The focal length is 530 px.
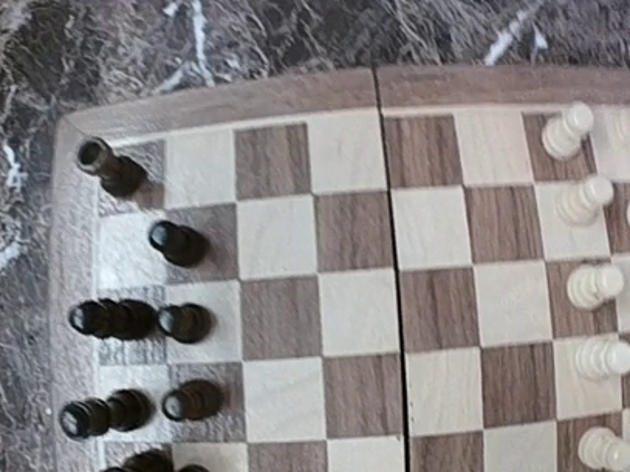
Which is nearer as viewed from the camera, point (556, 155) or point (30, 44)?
point (556, 155)

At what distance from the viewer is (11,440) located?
0.703ft

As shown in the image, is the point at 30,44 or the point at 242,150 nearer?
the point at 242,150

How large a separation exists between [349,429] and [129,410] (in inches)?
3.18

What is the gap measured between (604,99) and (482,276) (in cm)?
9.9

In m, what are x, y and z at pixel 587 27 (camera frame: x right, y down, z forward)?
(0.142, -0.111, 0.239)

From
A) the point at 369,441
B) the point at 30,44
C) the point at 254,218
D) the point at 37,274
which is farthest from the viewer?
the point at 30,44

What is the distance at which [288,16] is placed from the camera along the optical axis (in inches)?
9.84

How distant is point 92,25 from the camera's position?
0.259 m

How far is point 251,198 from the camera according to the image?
20.4cm

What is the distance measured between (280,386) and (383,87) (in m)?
0.124

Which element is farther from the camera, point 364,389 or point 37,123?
point 37,123

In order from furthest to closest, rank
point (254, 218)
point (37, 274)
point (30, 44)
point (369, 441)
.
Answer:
point (30, 44) → point (37, 274) → point (254, 218) → point (369, 441)

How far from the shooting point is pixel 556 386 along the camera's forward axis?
181 millimetres

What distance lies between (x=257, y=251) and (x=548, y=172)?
120 millimetres

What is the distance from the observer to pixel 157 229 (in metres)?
0.176

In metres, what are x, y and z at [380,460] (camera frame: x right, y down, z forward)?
(0.024, 0.081, 0.180)

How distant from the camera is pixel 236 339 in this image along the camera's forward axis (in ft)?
0.633

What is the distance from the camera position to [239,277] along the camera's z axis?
0.198 m

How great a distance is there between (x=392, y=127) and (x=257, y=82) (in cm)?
5.9

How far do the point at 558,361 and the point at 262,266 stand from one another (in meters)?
0.118

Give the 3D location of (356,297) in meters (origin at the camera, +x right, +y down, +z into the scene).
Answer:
(0.015, 0.023, 0.193)

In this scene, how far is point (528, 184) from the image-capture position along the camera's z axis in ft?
0.649
